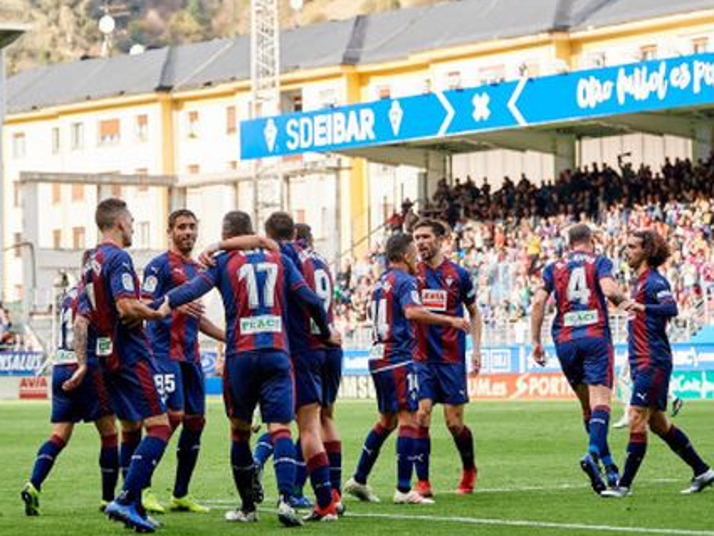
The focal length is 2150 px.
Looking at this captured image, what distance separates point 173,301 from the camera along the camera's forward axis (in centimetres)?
1609

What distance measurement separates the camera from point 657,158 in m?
67.5

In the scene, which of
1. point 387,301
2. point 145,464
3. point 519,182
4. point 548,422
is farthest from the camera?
point 519,182

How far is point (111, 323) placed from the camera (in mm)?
16633

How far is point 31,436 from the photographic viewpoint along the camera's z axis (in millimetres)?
33993

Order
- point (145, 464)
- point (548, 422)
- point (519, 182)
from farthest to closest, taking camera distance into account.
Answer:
1. point (519, 182)
2. point (548, 422)
3. point (145, 464)

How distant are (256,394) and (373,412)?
82.9 ft

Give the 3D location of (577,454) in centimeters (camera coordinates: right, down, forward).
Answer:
(260, 221, 2569)

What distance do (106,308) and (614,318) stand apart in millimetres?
41187

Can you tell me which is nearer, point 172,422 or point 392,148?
point 172,422

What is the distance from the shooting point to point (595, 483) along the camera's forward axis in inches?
739

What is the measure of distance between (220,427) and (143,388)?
1995 centimetres

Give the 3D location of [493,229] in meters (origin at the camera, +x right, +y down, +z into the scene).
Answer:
(4.19, -1.19, 66.61)

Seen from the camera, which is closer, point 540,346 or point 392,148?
point 540,346

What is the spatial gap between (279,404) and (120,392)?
1298 millimetres

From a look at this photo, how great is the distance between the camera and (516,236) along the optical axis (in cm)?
6514

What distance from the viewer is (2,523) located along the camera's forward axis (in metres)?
17.4

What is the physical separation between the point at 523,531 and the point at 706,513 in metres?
1.93

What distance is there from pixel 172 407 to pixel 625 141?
166ft

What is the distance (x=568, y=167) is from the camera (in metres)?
68.6

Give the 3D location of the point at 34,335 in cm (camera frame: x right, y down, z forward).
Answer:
(-1033, 216, 6874)

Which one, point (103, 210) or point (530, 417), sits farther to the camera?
point (530, 417)

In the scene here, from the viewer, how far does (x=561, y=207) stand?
2544 inches
